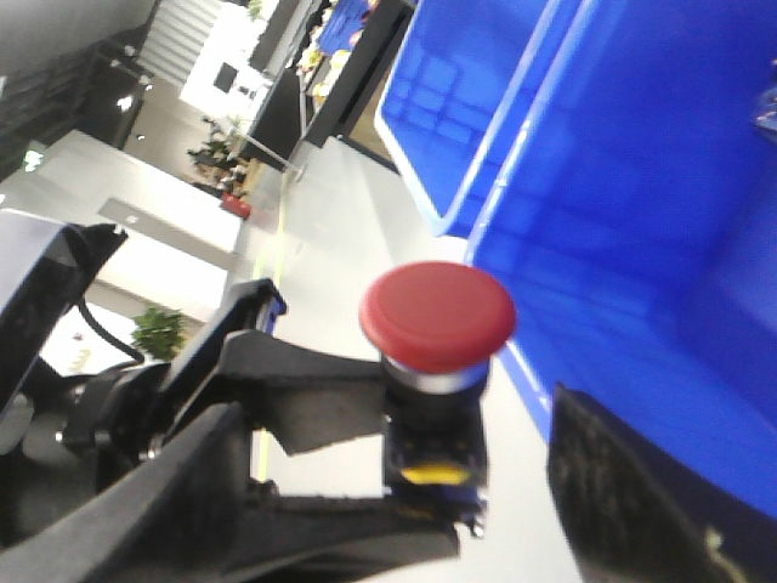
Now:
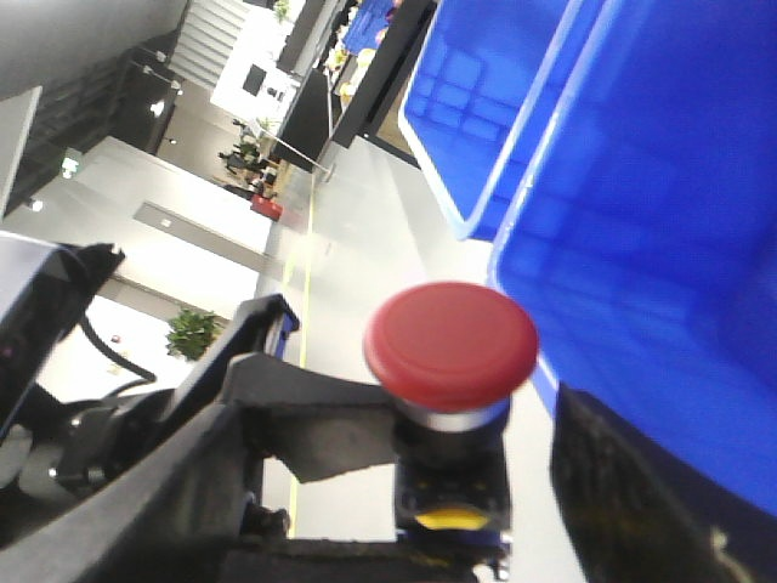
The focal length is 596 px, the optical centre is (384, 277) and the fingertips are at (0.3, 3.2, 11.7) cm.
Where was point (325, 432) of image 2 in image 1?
[315, 404]
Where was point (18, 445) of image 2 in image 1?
[20, 414]
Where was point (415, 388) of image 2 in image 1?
[407, 351]
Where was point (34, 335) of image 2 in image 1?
[43, 308]
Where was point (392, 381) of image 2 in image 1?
[386, 346]
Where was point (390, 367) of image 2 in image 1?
[384, 334]
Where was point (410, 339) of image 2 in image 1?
[402, 308]
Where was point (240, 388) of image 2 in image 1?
[236, 361]
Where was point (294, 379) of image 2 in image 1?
[286, 354]
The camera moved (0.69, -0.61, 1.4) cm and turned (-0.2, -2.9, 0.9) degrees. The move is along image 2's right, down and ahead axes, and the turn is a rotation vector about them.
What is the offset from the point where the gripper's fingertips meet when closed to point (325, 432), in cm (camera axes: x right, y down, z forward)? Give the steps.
Match in image 1: (315, 404)
Lens distortion: small
With the camera's turn undone = (315, 404) rotated by (0.2, 2.9, -0.9) degrees = (347, 402)
Parallax in y = 402 - 432 = -30 px
Pixels from centre = 402 - 277 = 125 px
Depth = (focal length × move down - pixels from centre × move ahead) / parallax = (596 × (-0.61) - 125 × 1.4) / (-30) = (-363.56 - 175) / (-30) = -538.56 / (-30) = 18.0 cm
Right of the camera = (x - centre x) × depth / focal length = (325 - 384) × 18.0 / 596 = -1.8 cm
Down from the camera = (y - centre y) × depth / focal length = (432 - 277) × 18.0 / 596 = 4.7 cm
Offset = (right, down, depth) - fingertips = (-1.8, 4.7, 18.0) - (0.3, 3.2, 11.7) = (-2.1, 1.5, 6.3) cm
Between the fingers? no
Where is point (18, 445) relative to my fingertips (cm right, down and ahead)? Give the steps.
Match in image 1: (20, 414)
Lens distortion: small
With the camera's turn undone = (20, 414) rotated by (0.2, 2.9, -0.9) degrees = (63, 413)
Parallax in x = 63 - 18 = 45 px
Pixels from centre = 63 - 384 = -321 px
Depth = (focal length × move right - pixels from centre × move ahead) / parallax = (596 × 0.69 - (-321) × 1.4) / 45 = (411.24 - (-449.4)) / 45 = 860.64 / 45 = 19.1 cm
Right of the camera ≈ -11.6 cm
Down from the camera ≈ 5.3 cm
Offset = (right, down, depth) - fingertips = (-11.6, 5.3, 19.1) - (0.3, 3.2, 11.7) = (-11.9, 2.1, 7.4) cm
Between the fingers? no
